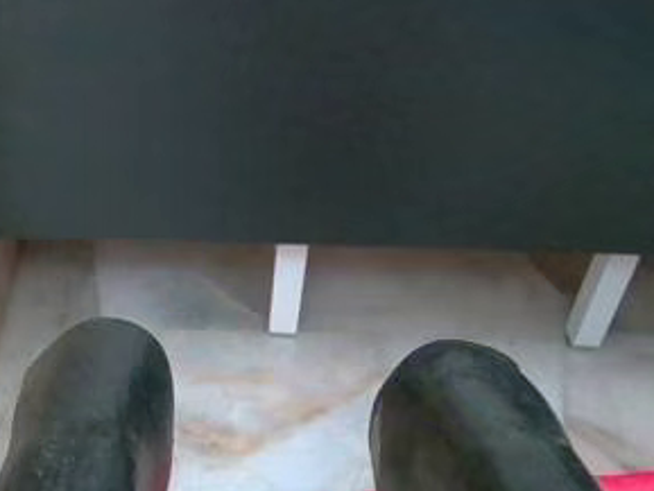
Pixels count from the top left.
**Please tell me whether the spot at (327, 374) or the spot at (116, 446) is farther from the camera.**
The spot at (327, 374)

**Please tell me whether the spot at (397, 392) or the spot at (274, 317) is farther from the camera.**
The spot at (274, 317)

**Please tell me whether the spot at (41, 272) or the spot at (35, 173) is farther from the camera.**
The spot at (41, 272)

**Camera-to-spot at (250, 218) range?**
98.1 cm

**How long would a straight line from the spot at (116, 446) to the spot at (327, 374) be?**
111.1 cm

